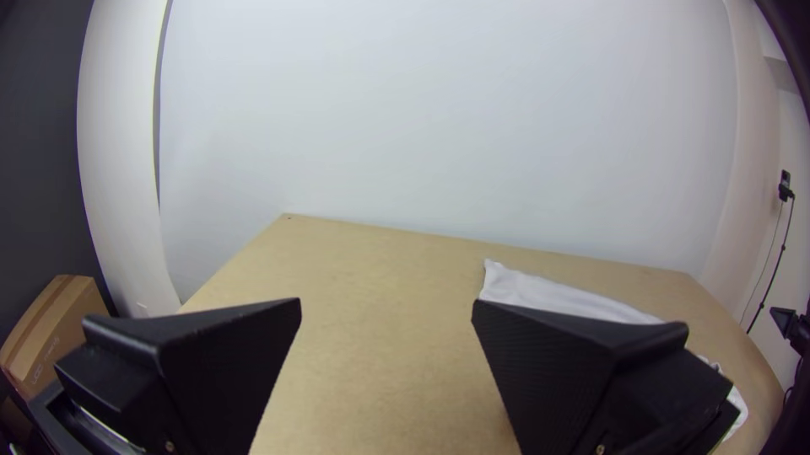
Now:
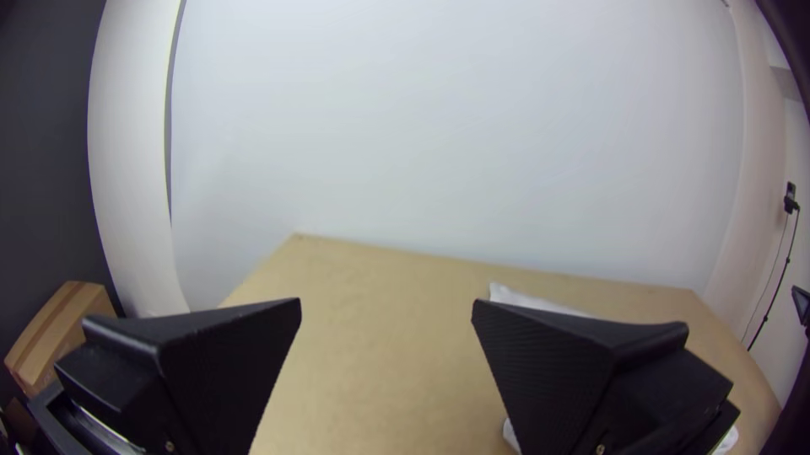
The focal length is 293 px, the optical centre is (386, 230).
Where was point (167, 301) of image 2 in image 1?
[156, 289]
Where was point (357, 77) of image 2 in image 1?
[346, 55]
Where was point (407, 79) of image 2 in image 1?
[397, 57]
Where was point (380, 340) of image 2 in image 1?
[372, 316]
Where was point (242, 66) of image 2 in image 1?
[231, 48]
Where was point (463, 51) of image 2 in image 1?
[453, 29]
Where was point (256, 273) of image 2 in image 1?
[244, 252]
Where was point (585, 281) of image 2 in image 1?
[580, 261]
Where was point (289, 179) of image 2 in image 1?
[278, 158]
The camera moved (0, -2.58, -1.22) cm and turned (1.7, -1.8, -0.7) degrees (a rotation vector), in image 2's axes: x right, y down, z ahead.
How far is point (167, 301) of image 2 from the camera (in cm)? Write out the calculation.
Same point in image 1: (156, 289)
Lens distortion: too large to triangulate
Depth ≈ 75.9 cm
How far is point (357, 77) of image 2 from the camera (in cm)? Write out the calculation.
Same point in image 1: (346, 55)
Lens distortion: too large to triangulate
Depth ≈ 50.5 cm
